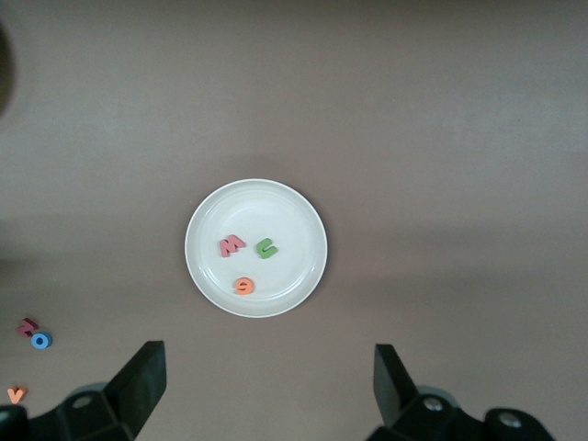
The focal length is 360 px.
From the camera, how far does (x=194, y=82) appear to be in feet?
1.599

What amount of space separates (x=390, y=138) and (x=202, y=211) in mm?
283

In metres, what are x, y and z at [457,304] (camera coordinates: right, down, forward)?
(0.243, 0.125, 0.535)

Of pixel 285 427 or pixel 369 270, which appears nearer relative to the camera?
pixel 369 270

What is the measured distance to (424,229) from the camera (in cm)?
51.8

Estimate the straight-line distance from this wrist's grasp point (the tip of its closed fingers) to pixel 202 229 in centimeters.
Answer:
36.4

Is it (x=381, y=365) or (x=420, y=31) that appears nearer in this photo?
(x=381, y=365)

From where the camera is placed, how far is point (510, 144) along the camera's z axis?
0.501 m

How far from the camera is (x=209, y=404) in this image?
21.96 inches

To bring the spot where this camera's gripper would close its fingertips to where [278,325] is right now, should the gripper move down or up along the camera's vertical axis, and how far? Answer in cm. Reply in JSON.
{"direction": "down", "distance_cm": 9.8}

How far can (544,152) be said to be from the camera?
1.651 ft

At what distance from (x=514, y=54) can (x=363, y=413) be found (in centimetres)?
57.4

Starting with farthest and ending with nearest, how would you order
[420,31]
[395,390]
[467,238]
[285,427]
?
1. [285,427]
2. [467,238]
3. [420,31]
4. [395,390]

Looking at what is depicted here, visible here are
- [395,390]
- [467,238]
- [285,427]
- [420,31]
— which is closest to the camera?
[395,390]

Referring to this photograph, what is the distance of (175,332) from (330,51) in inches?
18.33

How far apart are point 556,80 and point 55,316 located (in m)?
0.805

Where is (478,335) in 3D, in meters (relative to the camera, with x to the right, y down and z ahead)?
(0.279, 0.175, 0.542)

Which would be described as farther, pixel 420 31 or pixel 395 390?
pixel 420 31

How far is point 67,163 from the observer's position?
0.503 m

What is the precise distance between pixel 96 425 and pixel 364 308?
0.473m

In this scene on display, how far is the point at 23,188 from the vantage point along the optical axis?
19.99 inches

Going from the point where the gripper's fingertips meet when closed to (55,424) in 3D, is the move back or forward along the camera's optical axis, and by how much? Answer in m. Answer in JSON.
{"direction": "back", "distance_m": 0.066}

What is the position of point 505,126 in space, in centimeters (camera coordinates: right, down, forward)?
(29.6, -13.5, 49.8)

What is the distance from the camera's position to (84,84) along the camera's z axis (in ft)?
1.598

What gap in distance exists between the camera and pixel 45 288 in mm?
529

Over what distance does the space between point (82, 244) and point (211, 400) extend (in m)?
0.309

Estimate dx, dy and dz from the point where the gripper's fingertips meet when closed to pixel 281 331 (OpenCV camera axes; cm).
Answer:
(-1.2, 10.6, 37.6)
